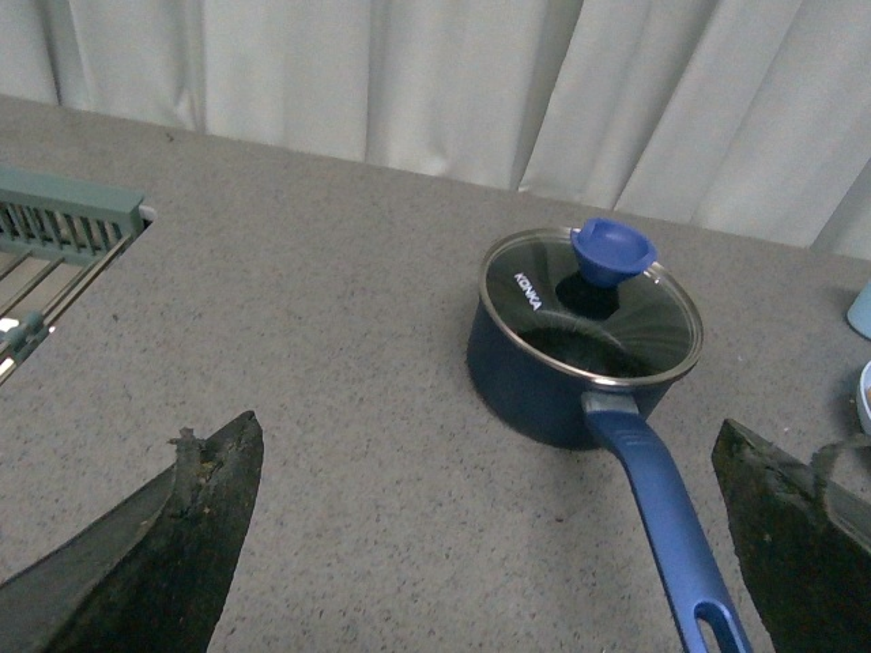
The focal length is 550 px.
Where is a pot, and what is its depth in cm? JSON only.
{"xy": [579, 362], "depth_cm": 34.6}
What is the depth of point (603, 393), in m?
0.344
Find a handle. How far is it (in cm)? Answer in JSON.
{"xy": [667, 524], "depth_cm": 25.6}
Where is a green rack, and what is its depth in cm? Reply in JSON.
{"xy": [63, 225], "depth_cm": 56.5}
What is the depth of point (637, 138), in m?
0.631
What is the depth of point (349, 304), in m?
0.484
